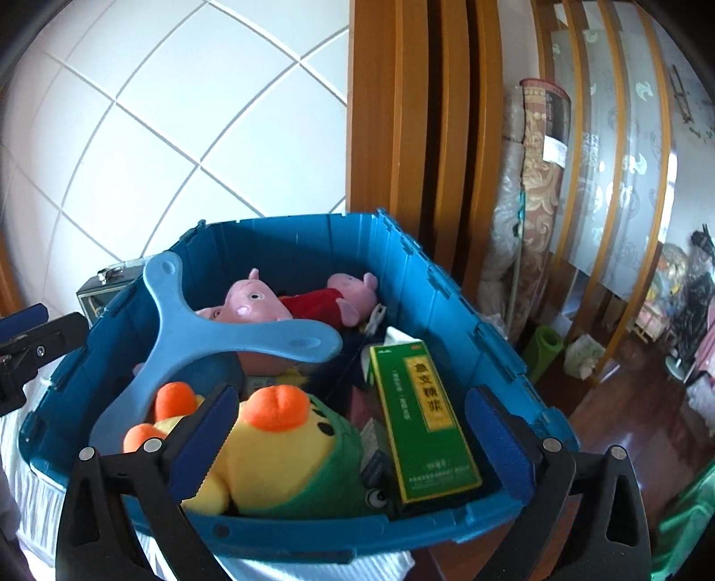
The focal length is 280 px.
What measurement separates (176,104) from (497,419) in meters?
0.92

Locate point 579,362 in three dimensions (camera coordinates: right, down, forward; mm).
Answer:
(915, 233, 816)

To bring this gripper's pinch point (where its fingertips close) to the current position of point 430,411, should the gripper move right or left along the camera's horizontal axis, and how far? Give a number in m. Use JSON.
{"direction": "right", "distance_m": 0.058}

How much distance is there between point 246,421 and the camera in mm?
153

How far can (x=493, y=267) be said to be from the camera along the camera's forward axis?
2.934 feet

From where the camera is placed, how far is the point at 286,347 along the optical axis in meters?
0.23

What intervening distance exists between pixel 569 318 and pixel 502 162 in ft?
2.76

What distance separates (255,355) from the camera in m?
0.25

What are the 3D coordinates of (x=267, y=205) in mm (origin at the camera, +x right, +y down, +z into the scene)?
(-252, -293, 750)

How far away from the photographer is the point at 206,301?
477mm

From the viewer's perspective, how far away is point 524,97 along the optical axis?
24.62 inches

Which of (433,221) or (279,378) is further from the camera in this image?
(433,221)

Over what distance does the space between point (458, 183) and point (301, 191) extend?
46.5 centimetres

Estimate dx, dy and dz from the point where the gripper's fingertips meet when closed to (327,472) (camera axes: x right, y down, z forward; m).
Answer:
(-0.016, 0.059, 0.006)

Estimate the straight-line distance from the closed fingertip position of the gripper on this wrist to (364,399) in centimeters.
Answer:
16.3

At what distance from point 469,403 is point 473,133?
0.86 metres

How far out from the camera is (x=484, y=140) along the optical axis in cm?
65.4

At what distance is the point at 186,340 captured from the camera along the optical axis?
21.1 centimetres

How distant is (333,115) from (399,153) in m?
0.23

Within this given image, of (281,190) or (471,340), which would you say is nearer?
(471,340)

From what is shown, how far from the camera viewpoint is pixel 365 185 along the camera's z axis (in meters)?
0.69

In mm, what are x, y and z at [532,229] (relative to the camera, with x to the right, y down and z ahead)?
(652, -273, 825)

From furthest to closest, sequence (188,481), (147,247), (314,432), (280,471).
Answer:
1. (147,247)
2. (314,432)
3. (280,471)
4. (188,481)

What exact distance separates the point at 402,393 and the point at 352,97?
693mm

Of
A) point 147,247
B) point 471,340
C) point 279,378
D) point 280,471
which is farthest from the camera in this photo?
point 147,247

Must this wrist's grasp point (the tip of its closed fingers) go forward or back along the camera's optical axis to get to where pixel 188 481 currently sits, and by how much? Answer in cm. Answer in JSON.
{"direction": "back", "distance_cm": 6.9}

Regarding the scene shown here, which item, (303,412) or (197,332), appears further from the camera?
(197,332)
